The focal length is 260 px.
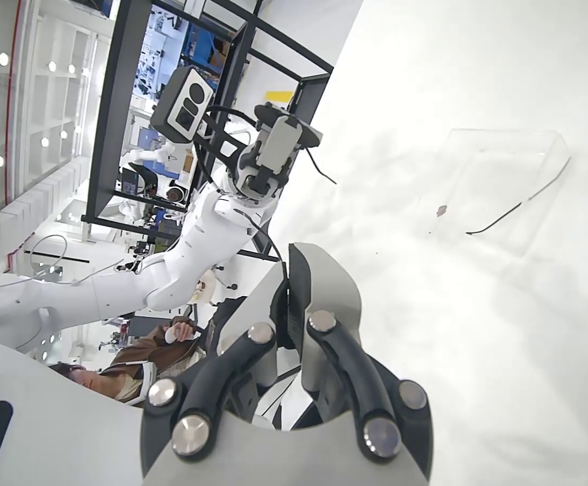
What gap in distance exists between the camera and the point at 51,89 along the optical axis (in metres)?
3.736

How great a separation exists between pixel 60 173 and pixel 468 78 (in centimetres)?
599.5

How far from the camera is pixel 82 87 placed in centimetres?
426.6

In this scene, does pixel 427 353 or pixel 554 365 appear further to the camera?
pixel 427 353

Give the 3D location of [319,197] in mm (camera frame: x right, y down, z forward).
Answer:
(45, -83, 504)

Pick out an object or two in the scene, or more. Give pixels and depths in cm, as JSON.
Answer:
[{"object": "short black strip", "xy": [323, 171], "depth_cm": 50.9}]

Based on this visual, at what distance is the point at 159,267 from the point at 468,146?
563mm

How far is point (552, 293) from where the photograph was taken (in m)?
0.185

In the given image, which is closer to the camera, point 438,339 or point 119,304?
point 438,339

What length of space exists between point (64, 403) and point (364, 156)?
1.853 feet

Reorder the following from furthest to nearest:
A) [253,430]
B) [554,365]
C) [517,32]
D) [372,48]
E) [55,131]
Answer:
1. [55,131]
2. [372,48]
3. [517,32]
4. [554,365]
5. [253,430]

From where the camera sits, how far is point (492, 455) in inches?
7.63

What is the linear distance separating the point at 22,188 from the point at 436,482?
5.680m

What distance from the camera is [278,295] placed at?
0.334 ft

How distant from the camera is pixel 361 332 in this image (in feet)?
1.141

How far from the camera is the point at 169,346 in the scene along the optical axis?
1.152 m

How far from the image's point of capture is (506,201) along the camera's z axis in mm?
227

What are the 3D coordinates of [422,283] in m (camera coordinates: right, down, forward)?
(0.142, 0.047, 0.286)
